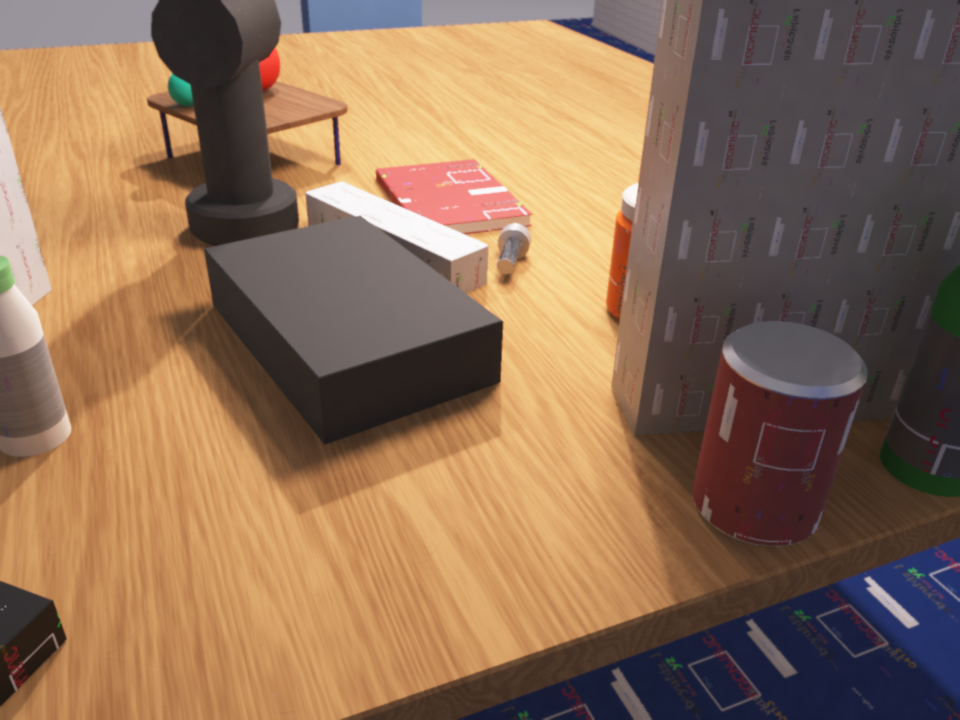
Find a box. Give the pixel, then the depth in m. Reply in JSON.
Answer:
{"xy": [353, 324], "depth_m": 0.569}

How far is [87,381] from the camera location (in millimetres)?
596

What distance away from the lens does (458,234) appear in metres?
0.737

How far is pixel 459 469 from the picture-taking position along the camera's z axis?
52.4 centimetres

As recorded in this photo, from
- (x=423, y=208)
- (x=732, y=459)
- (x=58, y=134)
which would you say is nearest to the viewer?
(x=732, y=459)

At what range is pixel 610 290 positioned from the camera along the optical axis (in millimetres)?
685

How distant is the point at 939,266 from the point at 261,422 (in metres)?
0.446

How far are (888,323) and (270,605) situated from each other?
1.357ft

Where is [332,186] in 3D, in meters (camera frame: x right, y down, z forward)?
(-0.146, -0.172, 0.828)

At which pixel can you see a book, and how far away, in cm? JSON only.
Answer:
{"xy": [453, 195], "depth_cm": 88.2}

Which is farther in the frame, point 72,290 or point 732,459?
point 72,290

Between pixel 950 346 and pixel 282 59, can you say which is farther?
pixel 282 59

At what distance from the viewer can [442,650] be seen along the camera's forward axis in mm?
408

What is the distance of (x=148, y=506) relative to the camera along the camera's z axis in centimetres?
48.9

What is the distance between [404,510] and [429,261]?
28.2cm

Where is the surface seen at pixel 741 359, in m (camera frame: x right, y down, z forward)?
(0.136, 0.000, 0.435)

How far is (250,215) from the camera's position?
77.5 centimetres

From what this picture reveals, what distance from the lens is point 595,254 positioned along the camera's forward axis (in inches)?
31.45

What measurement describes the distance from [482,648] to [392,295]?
0.918 ft
